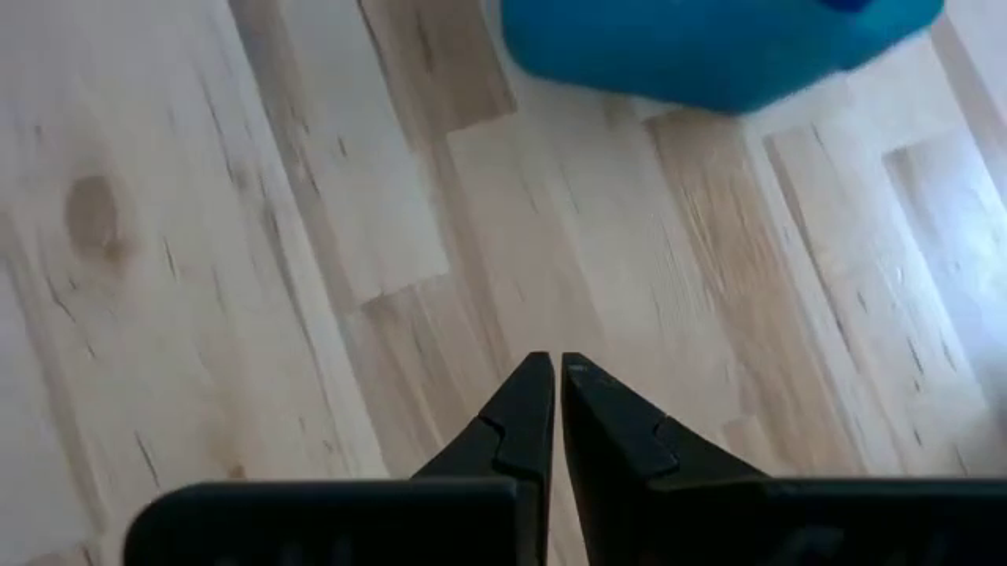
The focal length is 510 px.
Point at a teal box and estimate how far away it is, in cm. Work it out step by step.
Pixel: (718, 55)
Edge pixels: (513, 56), (872, 56)
Size in the image = 872 - 513 = 359 px
Real size ≈ 11.3 cm
Distance = focal length * real size / size in the image = 510 * 11.3 / 359 = 16.1 cm
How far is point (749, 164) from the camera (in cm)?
20.1
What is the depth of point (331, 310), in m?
0.178
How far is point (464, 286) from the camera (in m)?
0.184
